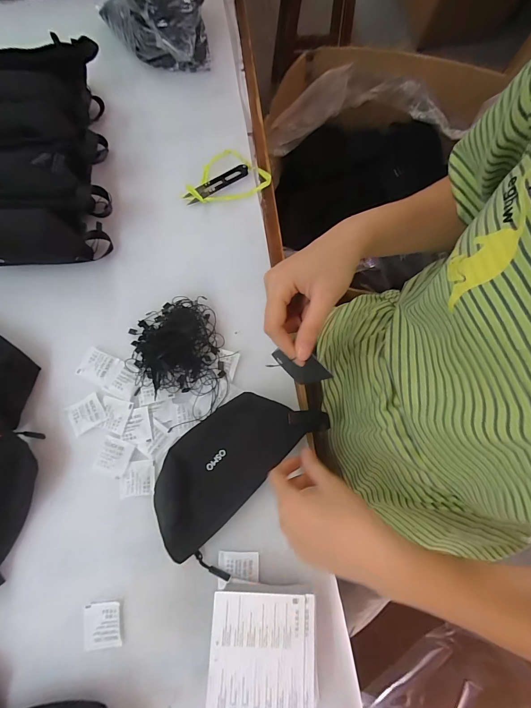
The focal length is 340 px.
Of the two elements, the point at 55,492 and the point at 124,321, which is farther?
the point at 124,321

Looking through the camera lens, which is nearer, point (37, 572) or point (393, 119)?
point (37, 572)

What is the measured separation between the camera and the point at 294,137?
2.477ft

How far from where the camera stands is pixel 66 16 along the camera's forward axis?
0.56 m

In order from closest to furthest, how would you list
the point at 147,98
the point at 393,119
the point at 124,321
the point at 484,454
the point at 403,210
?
1. the point at 484,454
2. the point at 403,210
3. the point at 124,321
4. the point at 147,98
5. the point at 393,119

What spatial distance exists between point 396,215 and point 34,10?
69.6 cm

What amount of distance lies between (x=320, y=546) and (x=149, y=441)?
0.743 ft

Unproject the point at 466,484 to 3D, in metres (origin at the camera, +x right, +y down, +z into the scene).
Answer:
(0.172, 0.111, 0.290)

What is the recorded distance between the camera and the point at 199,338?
423 mm

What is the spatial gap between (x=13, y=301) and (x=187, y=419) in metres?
0.28

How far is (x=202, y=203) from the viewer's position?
1.612ft

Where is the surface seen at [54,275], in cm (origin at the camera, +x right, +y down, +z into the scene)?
(-28.0, -10.4, 45.2)

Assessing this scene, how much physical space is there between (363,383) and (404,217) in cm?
17.4

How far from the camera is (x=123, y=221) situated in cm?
48.1

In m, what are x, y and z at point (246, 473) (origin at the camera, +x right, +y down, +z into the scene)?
(-0.020, 0.128, 0.366)

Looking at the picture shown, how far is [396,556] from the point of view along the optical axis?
26.1 centimetres

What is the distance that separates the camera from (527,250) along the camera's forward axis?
0.703 feet

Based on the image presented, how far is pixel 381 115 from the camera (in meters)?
0.94

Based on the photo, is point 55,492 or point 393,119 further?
point 393,119

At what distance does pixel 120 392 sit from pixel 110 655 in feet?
0.88

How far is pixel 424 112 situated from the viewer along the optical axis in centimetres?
84.5

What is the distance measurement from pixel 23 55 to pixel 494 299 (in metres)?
0.63

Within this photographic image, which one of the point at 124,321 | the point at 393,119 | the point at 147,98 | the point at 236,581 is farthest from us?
the point at 393,119
